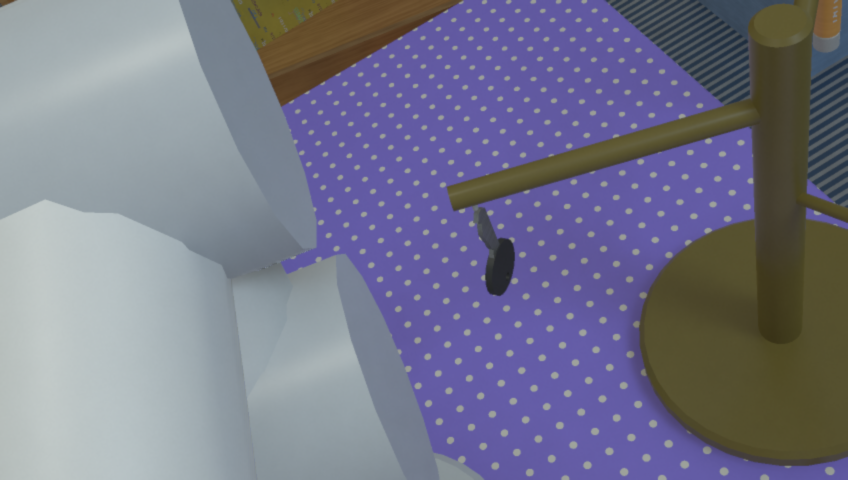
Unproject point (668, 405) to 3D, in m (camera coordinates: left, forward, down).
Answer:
(-0.124, 0.504, 0.084)

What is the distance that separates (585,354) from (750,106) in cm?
20.9

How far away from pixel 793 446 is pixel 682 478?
0.056 metres

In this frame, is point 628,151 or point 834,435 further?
point 834,435

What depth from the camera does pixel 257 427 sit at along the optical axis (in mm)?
300

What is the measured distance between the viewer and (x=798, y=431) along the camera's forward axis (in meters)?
0.475

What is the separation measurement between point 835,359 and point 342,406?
0.299m

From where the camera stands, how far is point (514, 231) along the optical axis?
1.999 ft

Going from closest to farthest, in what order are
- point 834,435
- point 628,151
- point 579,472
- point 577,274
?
point 628,151, point 834,435, point 579,472, point 577,274

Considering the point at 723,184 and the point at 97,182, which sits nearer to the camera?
the point at 97,182

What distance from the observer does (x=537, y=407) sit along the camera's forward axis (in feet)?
1.760

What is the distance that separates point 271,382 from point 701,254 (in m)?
0.318

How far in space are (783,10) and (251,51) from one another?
0.185 m

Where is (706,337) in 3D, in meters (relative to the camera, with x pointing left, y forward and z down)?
(-0.148, 0.517, 0.051)

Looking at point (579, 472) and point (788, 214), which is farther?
point (579, 472)

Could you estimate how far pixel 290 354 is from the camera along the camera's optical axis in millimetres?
304

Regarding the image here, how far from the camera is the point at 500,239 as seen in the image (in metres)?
0.427

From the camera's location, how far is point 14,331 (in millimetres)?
239

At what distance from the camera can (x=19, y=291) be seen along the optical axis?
243 millimetres

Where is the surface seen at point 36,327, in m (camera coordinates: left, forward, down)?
(0.093, 0.239, 0.021)

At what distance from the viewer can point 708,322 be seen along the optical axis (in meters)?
0.521

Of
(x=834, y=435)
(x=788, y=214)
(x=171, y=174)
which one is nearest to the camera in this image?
(x=171, y=174)

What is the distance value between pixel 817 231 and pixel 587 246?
0.418 feet
